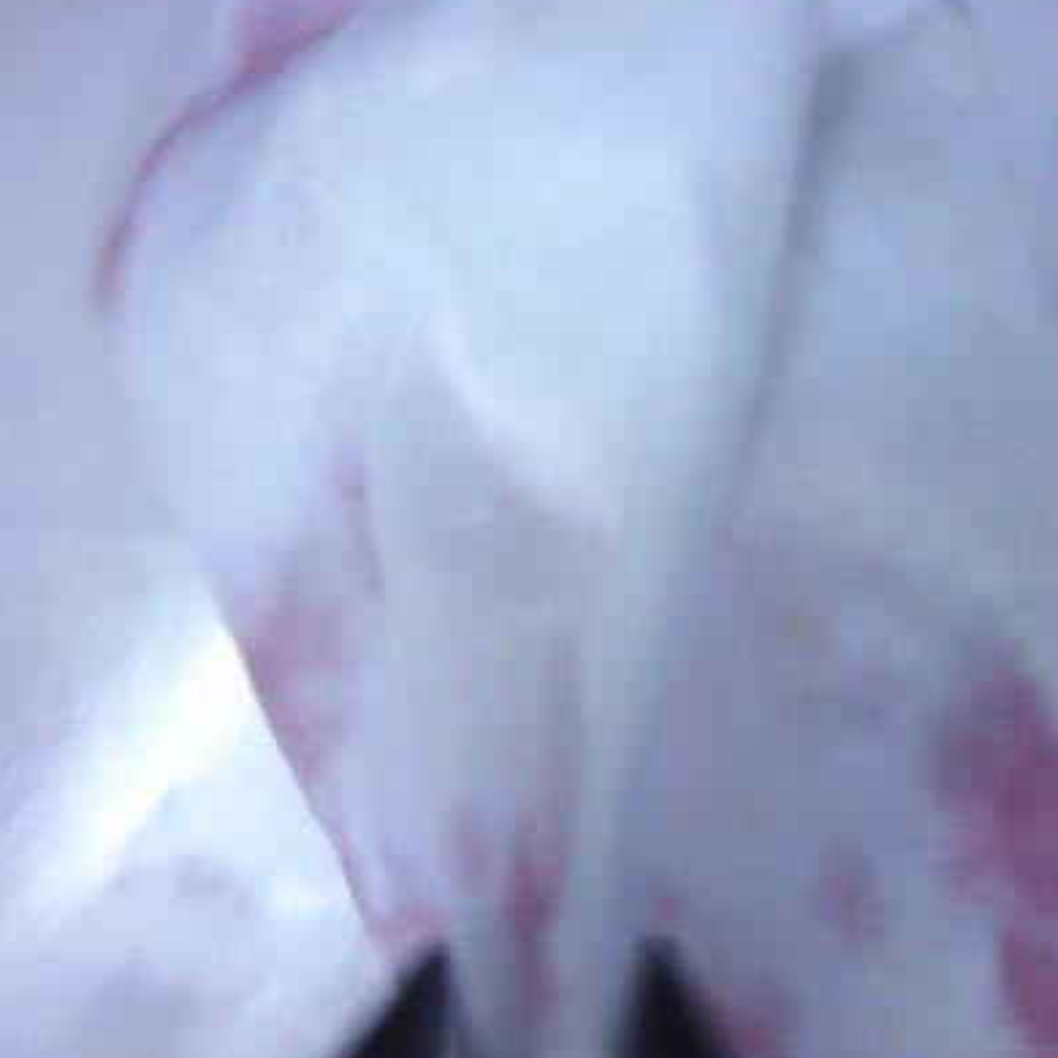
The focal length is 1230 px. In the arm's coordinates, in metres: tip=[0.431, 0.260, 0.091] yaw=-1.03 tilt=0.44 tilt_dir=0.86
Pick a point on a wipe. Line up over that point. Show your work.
Wipe: at (674, 514)
Spot straight below the gripper: (660, 731)
Offset right in the image: about 0.001 m
Offset up in the image: about 0.026 m
Image right, in the arm's axes = (cos(yaw), sin(yaw)) = (cos(-1.03), sin(-1.03)) = (0.515, -0.857)
Image up, in the arm's axes = (-sin(yaw), cos(yaw)) = (0.857, 0.515)
Move = offset right * image right + offset up * image up = 0.001 * (0.515, -0.857) + 0.026 * (0.857, 0.515) = (0.023, 0.013) m
Goal = tip + move = (0.431, 0.260) + (0.023, 0.013) = (0.454, 0.273) m
Length of the move = sqrt(0.023^2 + 0.013^2) = 0.026 m
Lined up already (within 0.02 m)? 0.026 >= 0.02, so no
